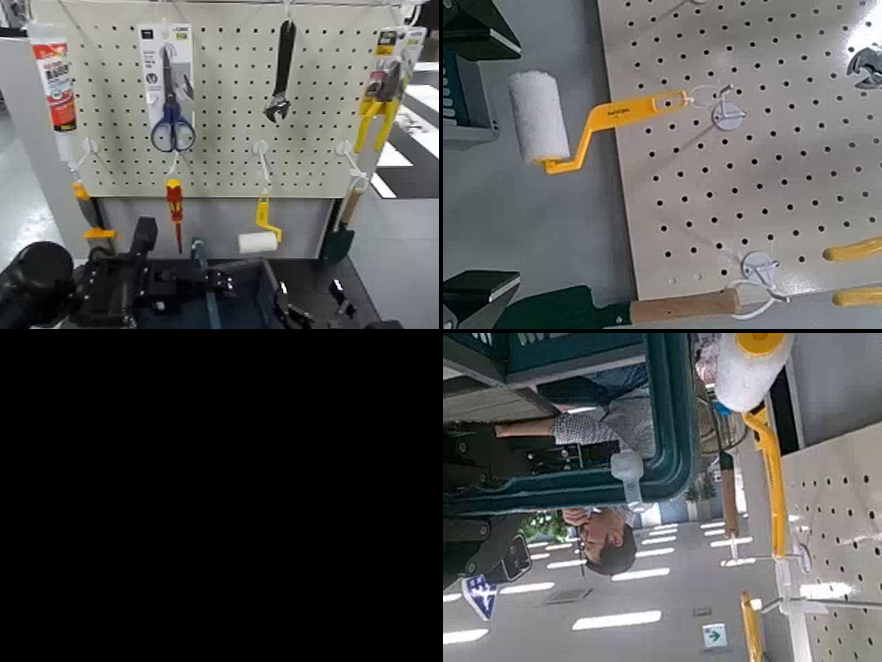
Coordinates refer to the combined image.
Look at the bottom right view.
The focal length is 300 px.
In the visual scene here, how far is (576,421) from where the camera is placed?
900mm

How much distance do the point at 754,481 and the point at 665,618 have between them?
200.1 centimetres

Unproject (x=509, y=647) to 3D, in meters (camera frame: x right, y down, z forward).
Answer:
(-1.815, 1.789, 3.430)

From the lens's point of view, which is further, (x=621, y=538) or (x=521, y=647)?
(x=521, y=647)

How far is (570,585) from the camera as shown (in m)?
4.32

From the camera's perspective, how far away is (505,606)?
4100 millimetres

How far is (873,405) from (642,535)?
515.1 centimetres

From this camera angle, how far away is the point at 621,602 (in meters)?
3.85

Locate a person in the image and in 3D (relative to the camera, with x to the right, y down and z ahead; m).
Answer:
(608, 542), at (-0.202, 0.167, 1.103)

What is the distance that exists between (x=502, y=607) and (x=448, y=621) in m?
0.77

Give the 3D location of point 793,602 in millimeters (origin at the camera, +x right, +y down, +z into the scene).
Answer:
(90, 72, 206)

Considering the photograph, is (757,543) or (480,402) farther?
(757,543)

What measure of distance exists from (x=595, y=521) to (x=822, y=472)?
0.89 meters

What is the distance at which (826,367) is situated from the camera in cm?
32.7

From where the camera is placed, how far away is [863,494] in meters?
0.24

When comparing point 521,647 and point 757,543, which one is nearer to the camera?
point 757,543

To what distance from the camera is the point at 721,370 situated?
20.1cm

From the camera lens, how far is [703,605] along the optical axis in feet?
11.64
